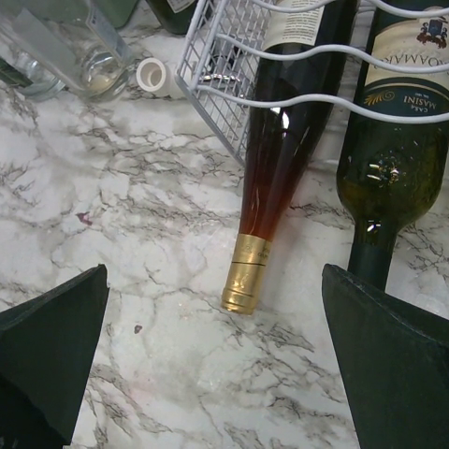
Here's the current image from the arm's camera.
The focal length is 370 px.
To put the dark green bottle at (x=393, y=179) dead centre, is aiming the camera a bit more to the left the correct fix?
No
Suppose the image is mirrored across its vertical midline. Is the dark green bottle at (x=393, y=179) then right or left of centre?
Left
